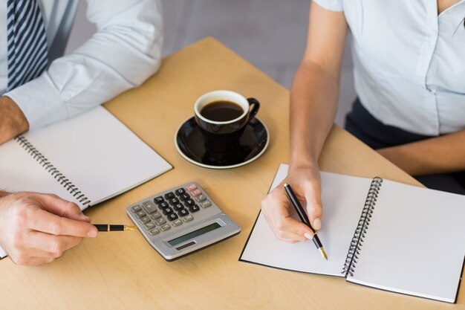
The camera sees the notebook spiral binding at 362,228 at a depth of 1.25 metres.
Relative to the camera, the black saucer at 231,160 sits at a depth of 1.36 metres.
Taking depth into account, the black saucer at 231,160 and the calculator at 181,221 are 0.15 metres apart.
Looking through the camera, pixel 243,229 is about 1.27 metres away.
The calculator at 181,221 sits 1.25 metres from the camera.
The estimated depth of pixel 88,139 from the camera is 1.40 metres.
From the lens, pixel 399,190 is about 1.31 metres away.
